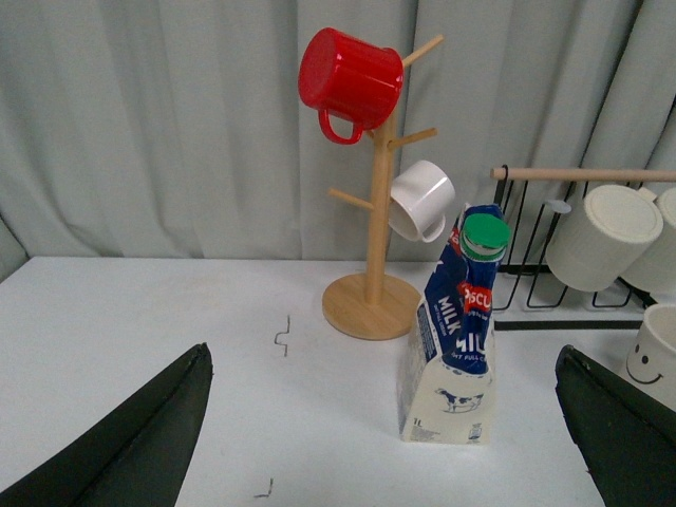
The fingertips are 260 mm off the table.
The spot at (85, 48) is 283 mm above the table.
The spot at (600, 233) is 142 mm above the table.
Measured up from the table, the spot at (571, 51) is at 288 mm.
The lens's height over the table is 332 mm.
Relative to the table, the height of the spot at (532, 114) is 217 mm.
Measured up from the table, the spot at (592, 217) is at 153 mm.
